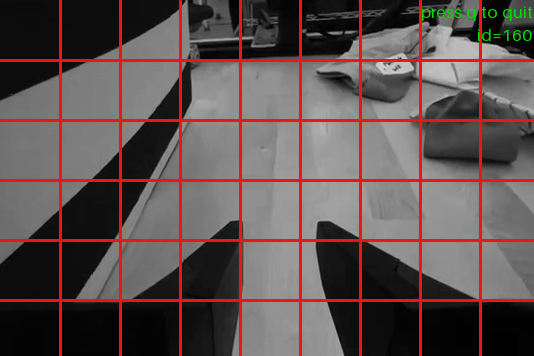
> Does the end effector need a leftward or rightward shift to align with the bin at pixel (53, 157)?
left
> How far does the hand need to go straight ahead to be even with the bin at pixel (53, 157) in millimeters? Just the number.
61
